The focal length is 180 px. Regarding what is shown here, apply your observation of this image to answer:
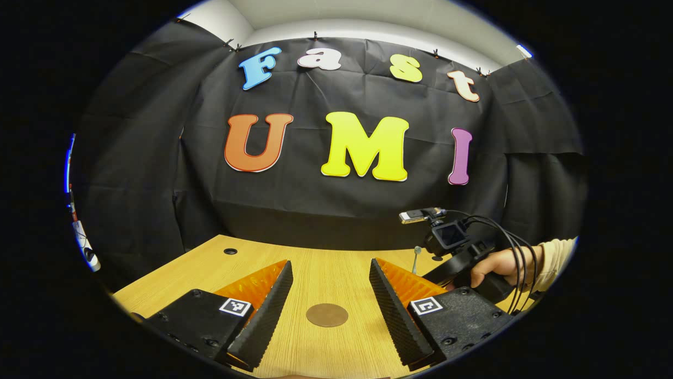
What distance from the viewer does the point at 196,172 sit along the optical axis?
0.541 m

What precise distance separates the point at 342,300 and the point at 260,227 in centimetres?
46.1

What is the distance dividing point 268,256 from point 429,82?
45.00 inches

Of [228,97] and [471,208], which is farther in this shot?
[471,208]

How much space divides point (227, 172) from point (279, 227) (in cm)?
32.6

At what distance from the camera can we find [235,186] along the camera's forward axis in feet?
2.003

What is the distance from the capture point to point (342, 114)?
65.5 centimetres

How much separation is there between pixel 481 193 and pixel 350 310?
87.2 centimetres

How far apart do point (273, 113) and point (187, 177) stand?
0.486 meters

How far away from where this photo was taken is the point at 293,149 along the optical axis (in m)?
0.652

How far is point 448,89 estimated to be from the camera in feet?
2.071

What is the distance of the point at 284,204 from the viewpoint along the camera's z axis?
0.650 m

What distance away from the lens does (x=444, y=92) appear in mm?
636

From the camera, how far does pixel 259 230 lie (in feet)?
2.119

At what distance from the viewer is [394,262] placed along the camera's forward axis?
0.560 m

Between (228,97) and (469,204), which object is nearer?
(228,97)

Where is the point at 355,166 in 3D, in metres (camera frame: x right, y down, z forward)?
(0.075, -0.102, 0.666)

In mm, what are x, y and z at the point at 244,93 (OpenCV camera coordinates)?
(-424, -509, 617)

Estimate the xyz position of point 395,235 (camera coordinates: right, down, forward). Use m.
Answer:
(0.254, 0.222, 0.698)

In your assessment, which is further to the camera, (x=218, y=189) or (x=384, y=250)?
(x=384, y=250)

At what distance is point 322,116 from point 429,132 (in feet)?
1.540
